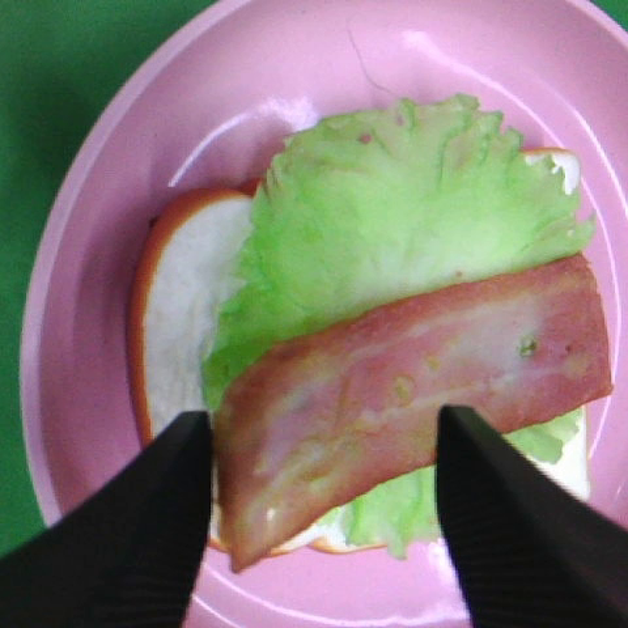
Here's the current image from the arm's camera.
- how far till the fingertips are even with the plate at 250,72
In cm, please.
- 6.8 cm
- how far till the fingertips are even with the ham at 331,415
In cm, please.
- 3.1 cm
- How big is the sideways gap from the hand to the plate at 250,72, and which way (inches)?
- left: 0.7 in
